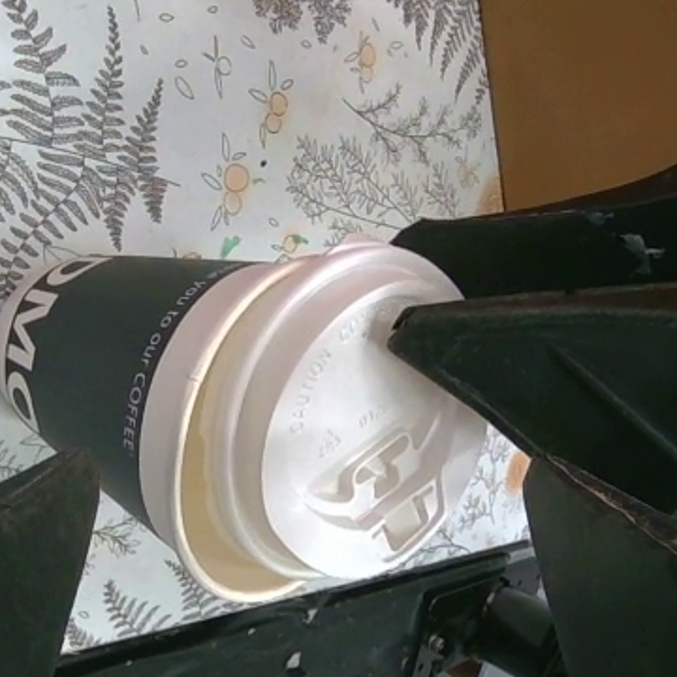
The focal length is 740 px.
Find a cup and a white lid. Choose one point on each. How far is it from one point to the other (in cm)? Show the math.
Cup: at (243, 407), depth ≈ 15.2 cm
White lid: at (343, 457), depth ≈ 16.9 cm
Gap in the image plane ≈ 2.4 cm
Depth gap = 16.9 − 15.2 = 1.7 cm
Total distance = √(gap in the image plane² + depth gap²) = √(2.4² + 1.7²) = 2.9 cm
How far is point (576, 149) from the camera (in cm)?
40.5
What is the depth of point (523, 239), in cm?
19.9
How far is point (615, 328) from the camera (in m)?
0.160
